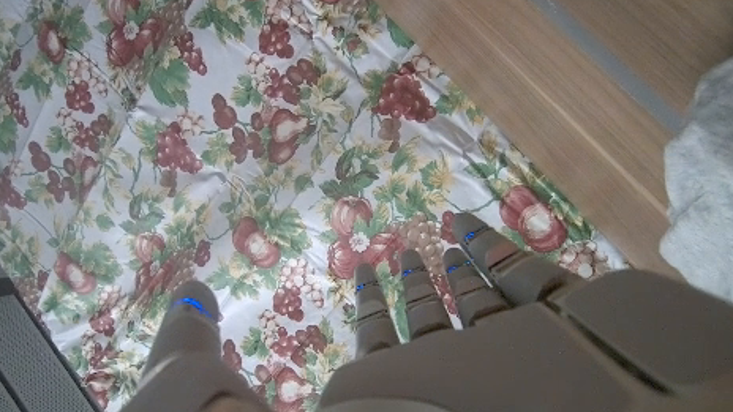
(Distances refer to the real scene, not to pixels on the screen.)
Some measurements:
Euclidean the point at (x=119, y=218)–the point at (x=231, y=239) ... 254 mm
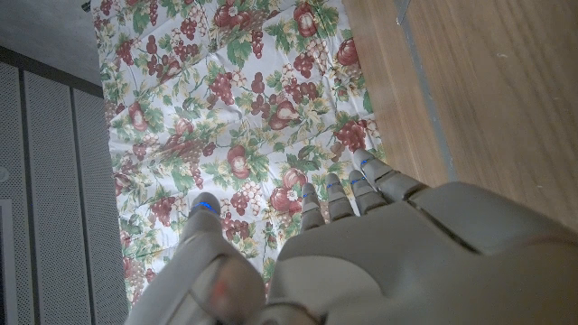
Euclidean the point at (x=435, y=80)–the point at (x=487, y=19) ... 78 mm
